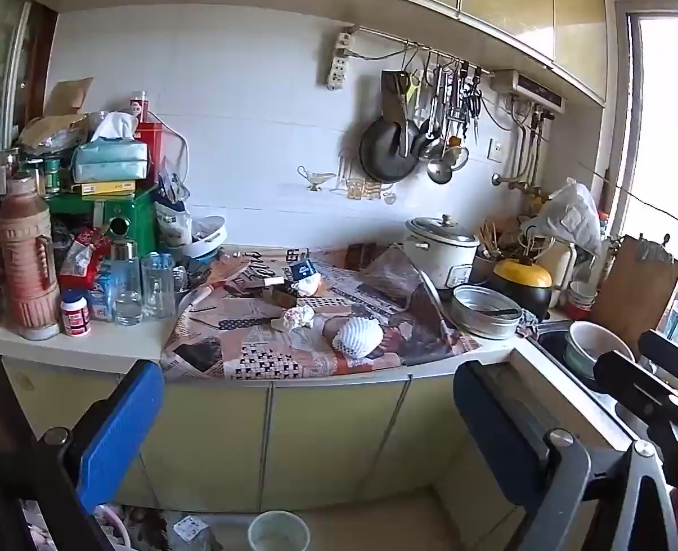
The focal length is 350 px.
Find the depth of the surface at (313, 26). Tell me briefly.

Approximately 86.4 cm.

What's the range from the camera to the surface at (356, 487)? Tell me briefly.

I'd say 97.9 cm.

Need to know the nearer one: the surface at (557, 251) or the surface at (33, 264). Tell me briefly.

The nearer one is the surface at (33, 264).

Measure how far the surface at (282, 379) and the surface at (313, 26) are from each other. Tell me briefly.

Around 99.4 cm.

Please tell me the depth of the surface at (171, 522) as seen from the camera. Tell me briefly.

It's about 79.8 cm away.

